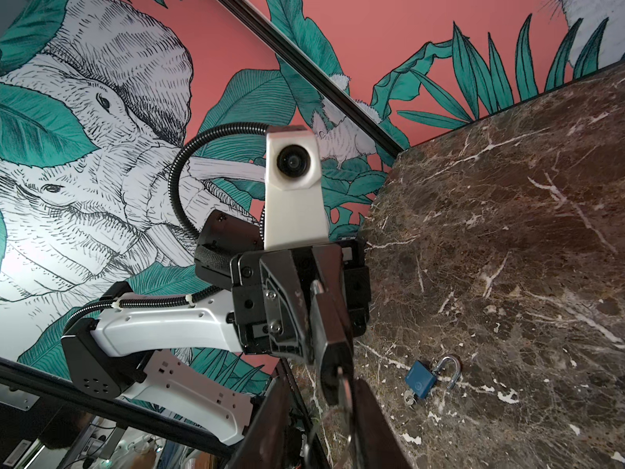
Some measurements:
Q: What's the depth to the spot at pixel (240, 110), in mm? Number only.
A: 757
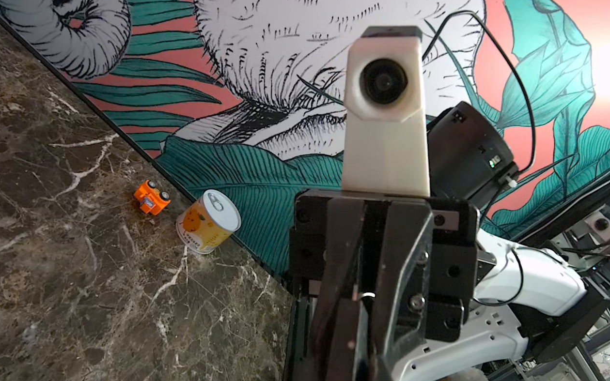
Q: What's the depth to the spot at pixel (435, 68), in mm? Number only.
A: 564
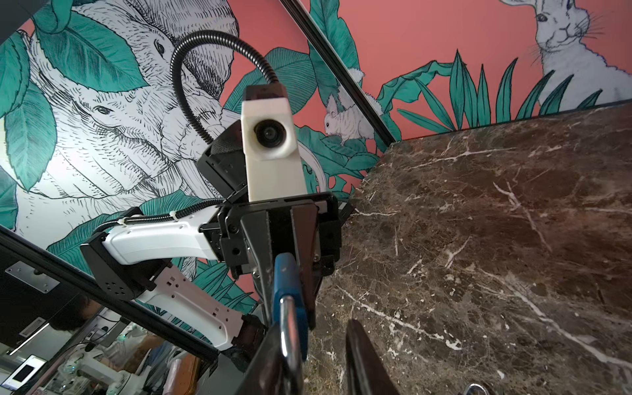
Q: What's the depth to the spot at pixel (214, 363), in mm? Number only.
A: 752
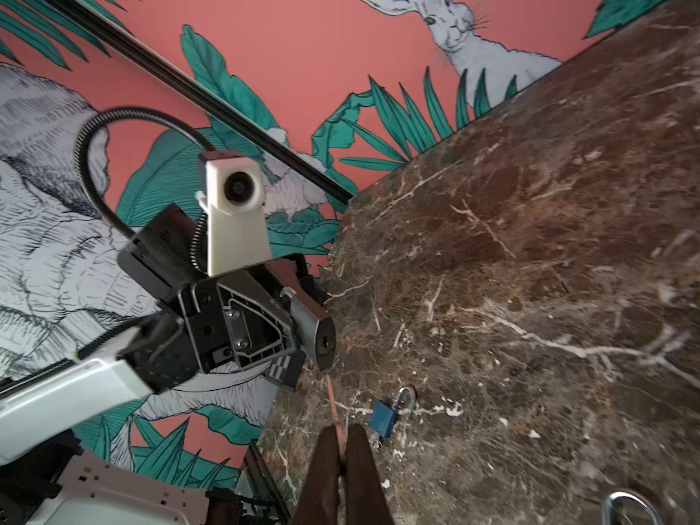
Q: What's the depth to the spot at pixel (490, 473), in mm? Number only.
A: 272
